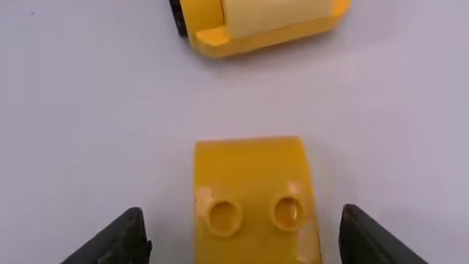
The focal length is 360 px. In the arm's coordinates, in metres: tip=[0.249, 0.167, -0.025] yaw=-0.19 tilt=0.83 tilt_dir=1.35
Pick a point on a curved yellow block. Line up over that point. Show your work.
Curved yellow block: pixel (256, 172)
Where the gripper would land: (244, 226)
Error right in the picture ≈ 0.003 m
Error up in the picture ≈ 0.013 m
Picture right, in the arm's axes = (cos(yaw), sin(yaw)) = (cos(-0.19), sin(-0.19)) = (0.982, -0.189)
Picture up, in the arm's axes = (-sin(yaw), cos(yaw)) = (0.189, 0.982)
Move = error right × picture right + error up × picture up = 0.003 × (0.982, -0.189) + 0.013 × (0.189, 0.982) = (0.005, 0.012) m
Target = tip + move = (0.249, 0.167) + (0.005, 0.012) = (0.254, 0.179) m
Length of the move = √(0.005² + 0.012²) = 0.013 m
Already lined up (within 0.02 m)? 0.013 < 0.02, so yes
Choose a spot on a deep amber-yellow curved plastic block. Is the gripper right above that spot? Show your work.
Deep amber-yellow curved plastic block: pixel (256, 236)
Where the gripper would land: (244, 226)
Error right in the picture ≈ 0.003 m
Error up in the picture ≈ -0.003 m
Picture right, in the arm's axes = (cos(yaw), sin(yaw)) = (cos(-0.19), sin(-0.19)) = (0.982, -0.189)
Picture up, in the arm's axes = (-sin(yaw), cos(yaw)) = (0.189, 0.982)
Move = error right × picture right + error up × picture up = 0.003 × (0.982, -0.189) + (-0.003) × (0.189, 0.982) = (0.002, -0.004) m
Target = tip + move = (0.249, 0.167) + (0.002, -0.004) = (0.251, 0.163) m
Length of the move = √(0.002² + (-0.004)²) = 0.004 m
Lined up (within 0.02 m)? 0.004 < 0.02, so yes
